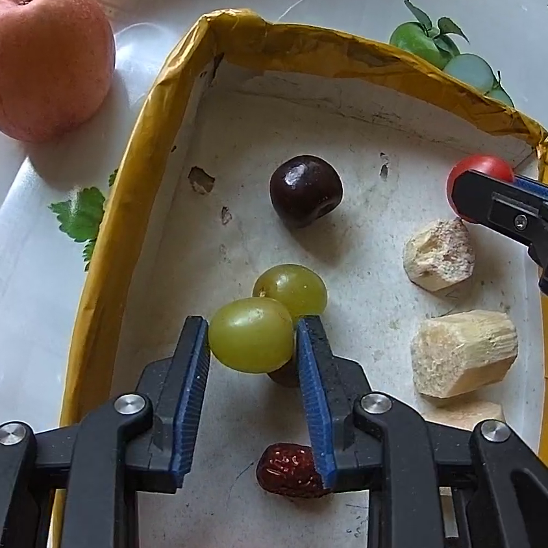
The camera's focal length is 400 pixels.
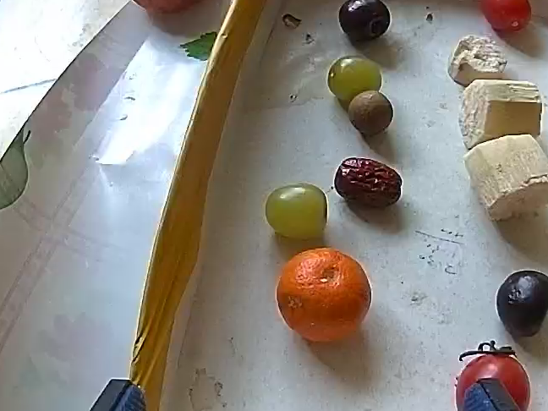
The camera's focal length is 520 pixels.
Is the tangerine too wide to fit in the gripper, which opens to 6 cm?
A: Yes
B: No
B
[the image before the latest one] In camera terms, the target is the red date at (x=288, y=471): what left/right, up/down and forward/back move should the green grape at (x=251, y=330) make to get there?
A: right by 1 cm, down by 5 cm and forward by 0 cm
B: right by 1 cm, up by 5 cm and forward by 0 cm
A
